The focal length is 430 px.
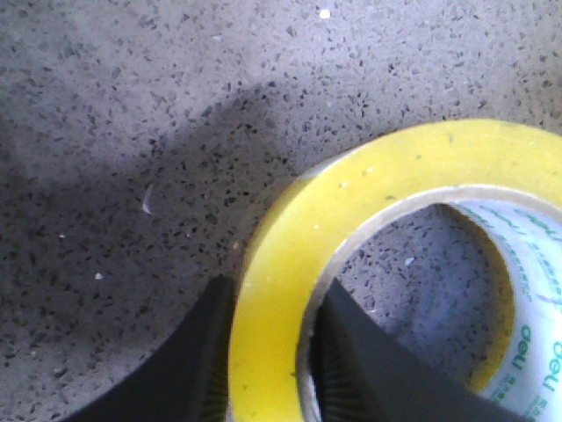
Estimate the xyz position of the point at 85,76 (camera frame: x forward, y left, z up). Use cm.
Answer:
(14.0, 6.3, 3.7)

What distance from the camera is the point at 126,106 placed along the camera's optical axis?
142mm

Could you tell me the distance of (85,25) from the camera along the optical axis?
0.141 metres

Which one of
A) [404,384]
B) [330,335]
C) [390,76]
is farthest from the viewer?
[390,76]

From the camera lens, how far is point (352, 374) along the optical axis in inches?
2.73

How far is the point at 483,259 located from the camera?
0.508ft

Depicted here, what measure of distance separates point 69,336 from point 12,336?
0.017 meters

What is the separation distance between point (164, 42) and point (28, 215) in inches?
2.78

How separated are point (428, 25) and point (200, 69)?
82 mm

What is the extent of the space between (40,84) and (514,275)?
16.3cm

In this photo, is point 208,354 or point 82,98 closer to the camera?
point 208,354

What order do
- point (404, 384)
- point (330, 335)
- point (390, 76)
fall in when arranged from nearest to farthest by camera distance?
point (404, 384) < point (330, 335) < point (390, 76)

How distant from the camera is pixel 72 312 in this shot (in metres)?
0.138

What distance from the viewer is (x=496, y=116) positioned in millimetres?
157

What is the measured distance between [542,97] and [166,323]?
0.508 feet

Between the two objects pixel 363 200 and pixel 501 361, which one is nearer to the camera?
pixel 363 200

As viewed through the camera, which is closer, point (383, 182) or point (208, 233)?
point (383, 182)

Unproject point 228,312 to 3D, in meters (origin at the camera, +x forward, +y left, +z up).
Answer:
(0.092, 0.011, -0.026)

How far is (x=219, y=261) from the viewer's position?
5.72 inches

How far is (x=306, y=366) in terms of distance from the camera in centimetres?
9.2

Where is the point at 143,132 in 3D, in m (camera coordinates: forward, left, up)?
(0.143, 0.046, 0.020)

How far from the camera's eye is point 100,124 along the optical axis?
141 millimetres
